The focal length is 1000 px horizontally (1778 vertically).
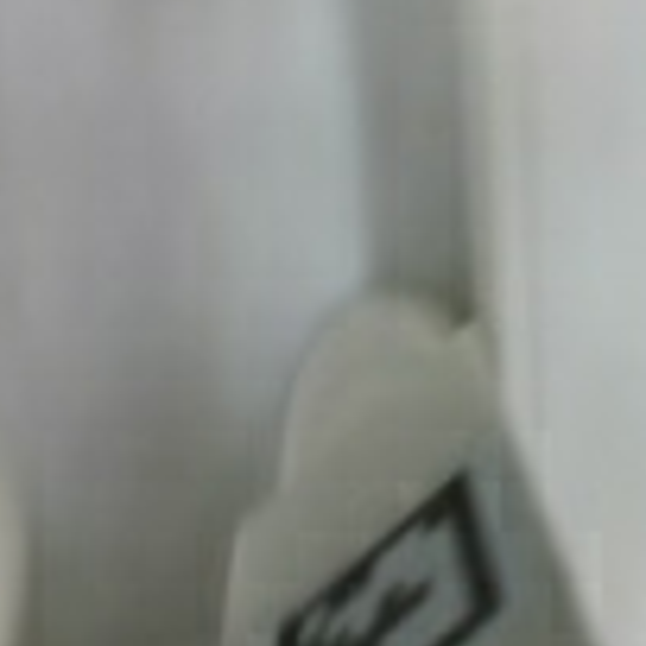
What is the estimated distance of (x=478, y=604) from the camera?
0.077 m

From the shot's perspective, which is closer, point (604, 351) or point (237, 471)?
point (604, 351)

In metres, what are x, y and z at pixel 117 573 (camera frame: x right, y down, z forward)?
(-0.030, 0.021, 0.149)

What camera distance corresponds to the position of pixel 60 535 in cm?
14.8

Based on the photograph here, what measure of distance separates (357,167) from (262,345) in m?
0.020

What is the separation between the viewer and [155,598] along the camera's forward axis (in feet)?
0.491

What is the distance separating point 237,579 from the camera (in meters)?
0.109

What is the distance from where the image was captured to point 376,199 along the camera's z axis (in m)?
0.143

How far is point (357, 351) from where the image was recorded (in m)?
0.137

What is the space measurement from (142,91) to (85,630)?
45mm

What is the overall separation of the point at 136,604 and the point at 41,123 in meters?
0.041

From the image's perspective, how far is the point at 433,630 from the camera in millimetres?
79

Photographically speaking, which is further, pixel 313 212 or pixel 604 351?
pixel 313 212

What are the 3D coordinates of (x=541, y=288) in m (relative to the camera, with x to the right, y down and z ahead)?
(0.026, -0.002, 0.117)

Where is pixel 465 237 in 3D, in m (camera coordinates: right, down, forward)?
(0.021, -0.007, 0.144)

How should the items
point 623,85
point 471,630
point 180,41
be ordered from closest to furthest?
point 471,630 → point 623,85 → point 180,41

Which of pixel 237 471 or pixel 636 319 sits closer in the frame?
pixel 636 319

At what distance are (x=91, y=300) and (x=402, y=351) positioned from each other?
45 mm

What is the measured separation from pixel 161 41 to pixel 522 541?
7.8cm

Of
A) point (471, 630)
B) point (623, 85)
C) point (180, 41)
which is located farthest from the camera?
point (180, 41)

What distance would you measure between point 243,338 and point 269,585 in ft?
0.149

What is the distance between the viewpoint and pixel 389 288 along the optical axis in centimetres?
14.5

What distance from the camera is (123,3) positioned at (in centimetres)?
13.9
